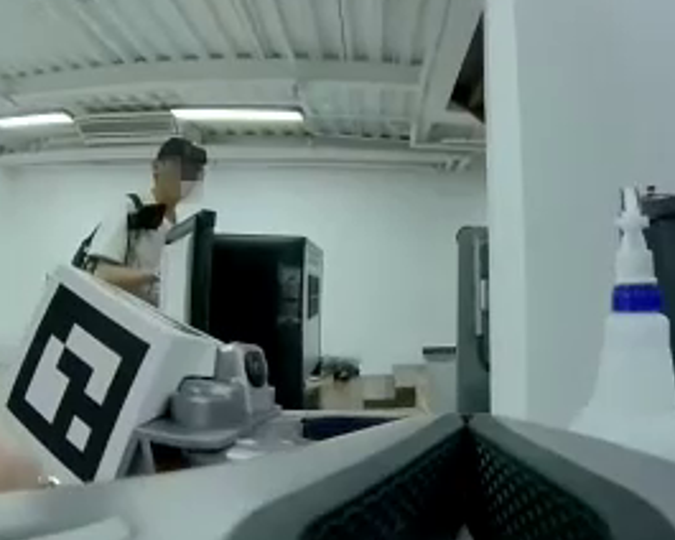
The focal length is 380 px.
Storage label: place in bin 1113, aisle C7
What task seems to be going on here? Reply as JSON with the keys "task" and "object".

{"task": "handling or moving an object with a gripper", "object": "unclear"}

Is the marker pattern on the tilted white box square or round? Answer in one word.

Square

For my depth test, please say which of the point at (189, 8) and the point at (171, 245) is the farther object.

point at (189, 8)

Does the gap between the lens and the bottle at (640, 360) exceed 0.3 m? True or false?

false

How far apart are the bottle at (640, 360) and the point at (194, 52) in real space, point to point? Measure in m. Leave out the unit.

3.48

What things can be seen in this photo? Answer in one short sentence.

There is a person in a cap, a white box with a black and white marker, a monitor, a tall black cabinet, a white bottle and some ceiling lights.

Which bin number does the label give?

Bin 1113

